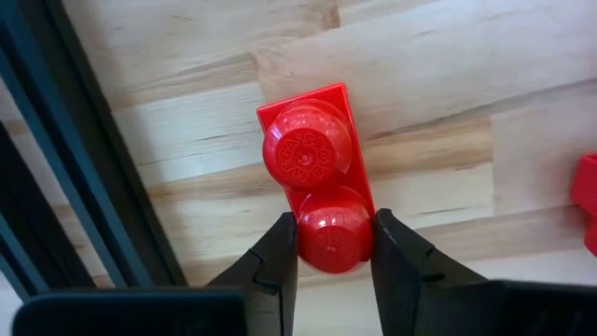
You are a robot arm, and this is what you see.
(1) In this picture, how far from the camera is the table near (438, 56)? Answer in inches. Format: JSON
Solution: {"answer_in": 4.2}
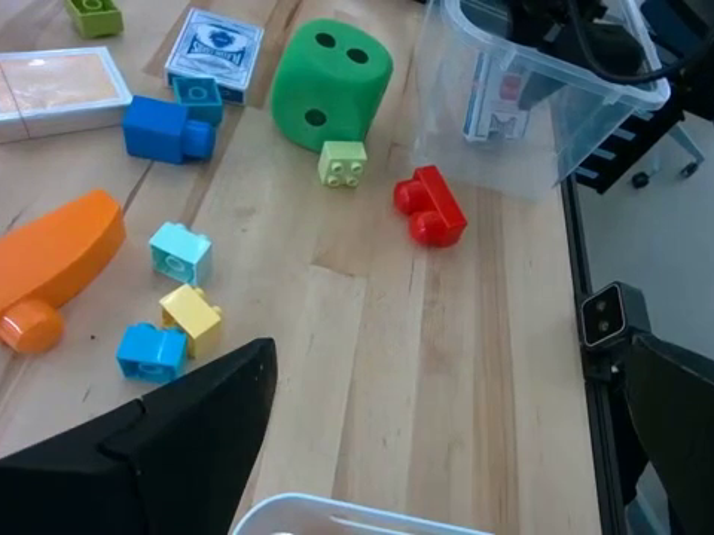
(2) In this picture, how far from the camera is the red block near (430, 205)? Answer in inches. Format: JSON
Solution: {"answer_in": 15.4}
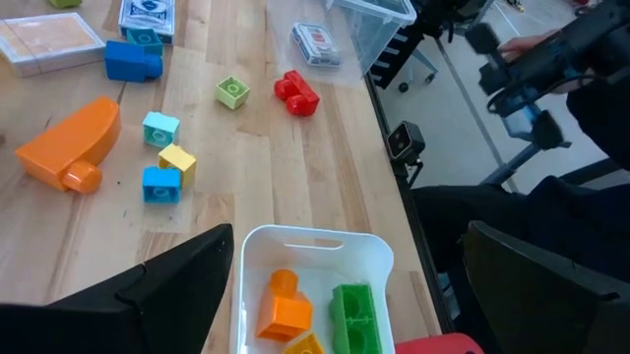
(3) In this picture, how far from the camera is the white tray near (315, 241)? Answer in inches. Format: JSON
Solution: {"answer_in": 11.8}
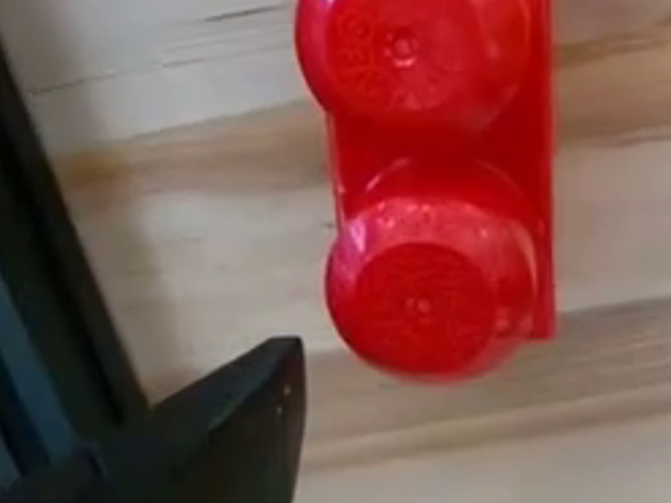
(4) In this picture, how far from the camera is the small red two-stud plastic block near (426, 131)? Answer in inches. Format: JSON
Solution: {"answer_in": 4.0}
